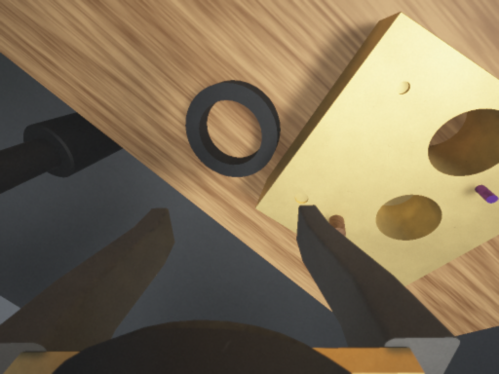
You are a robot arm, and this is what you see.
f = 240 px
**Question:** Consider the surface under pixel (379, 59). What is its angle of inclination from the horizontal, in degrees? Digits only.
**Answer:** 0

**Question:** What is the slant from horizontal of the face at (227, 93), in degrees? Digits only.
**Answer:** 0

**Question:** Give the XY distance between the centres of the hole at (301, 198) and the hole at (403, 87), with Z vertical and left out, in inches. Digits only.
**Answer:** 5

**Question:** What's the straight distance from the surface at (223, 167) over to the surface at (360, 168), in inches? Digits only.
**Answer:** 6

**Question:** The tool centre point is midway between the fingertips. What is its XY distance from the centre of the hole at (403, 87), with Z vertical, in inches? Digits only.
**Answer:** 4

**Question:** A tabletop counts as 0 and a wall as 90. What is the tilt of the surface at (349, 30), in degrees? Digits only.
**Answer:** 0

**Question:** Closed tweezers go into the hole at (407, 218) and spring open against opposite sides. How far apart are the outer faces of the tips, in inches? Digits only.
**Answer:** 2

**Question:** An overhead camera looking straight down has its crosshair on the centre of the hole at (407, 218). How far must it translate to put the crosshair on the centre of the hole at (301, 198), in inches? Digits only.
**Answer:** 4

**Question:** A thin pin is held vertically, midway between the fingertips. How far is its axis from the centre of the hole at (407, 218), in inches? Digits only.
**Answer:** 6

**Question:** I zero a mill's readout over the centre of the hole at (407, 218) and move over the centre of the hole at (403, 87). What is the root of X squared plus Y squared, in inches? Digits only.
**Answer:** 5

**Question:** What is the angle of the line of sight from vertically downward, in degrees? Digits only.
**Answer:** 34

